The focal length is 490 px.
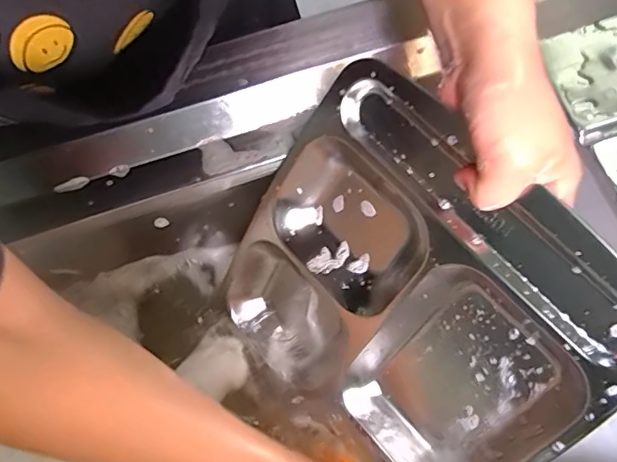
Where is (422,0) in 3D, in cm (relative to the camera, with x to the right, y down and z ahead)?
(6.6, -13.1, 28.0)

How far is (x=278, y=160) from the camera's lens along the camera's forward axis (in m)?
0.363

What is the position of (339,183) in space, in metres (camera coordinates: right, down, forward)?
(0.023, -0.034, 0.354)

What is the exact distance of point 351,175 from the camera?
0.345 metres

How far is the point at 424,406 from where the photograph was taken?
13.89 inches

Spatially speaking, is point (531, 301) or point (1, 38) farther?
point (531, 301)

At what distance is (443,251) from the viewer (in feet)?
0.951

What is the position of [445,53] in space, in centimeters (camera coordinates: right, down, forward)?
(7.7, -9.8, 27.1)

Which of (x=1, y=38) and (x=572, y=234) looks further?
(x=572, y=234)

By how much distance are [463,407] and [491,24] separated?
0.810 feet

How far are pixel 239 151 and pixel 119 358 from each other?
16.2 centimetres

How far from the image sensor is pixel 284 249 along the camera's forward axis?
1.240ft

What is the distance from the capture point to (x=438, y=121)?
273 mm

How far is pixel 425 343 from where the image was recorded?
13.37 inches

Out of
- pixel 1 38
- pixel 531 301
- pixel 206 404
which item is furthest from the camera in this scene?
pixel 206 404

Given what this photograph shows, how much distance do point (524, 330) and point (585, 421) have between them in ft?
0.196

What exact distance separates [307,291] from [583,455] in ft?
0.815

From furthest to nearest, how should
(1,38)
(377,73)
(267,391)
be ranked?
(267,391), (377,73), (1,38)

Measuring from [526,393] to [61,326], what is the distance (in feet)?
0.929

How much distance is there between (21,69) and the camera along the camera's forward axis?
0.747ft

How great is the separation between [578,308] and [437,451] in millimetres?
163

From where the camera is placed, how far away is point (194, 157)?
1.206ft

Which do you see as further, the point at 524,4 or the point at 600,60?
the point at 600,60
